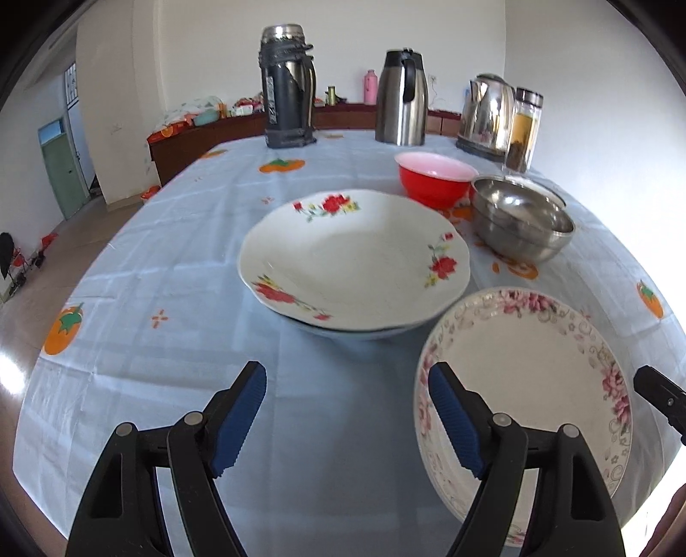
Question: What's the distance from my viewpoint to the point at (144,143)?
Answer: 203.2 cm

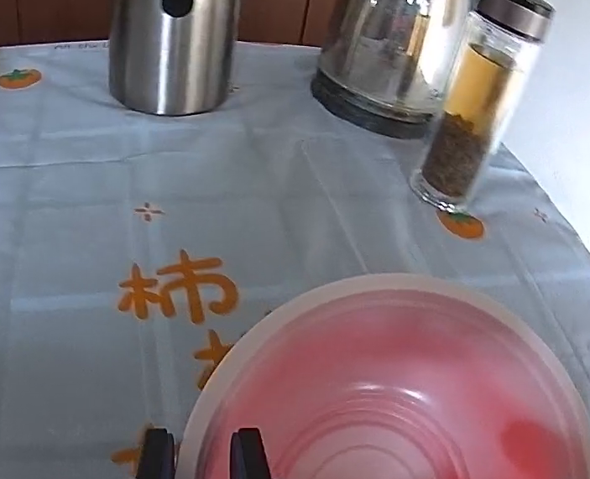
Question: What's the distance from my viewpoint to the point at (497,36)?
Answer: 38.0 cm

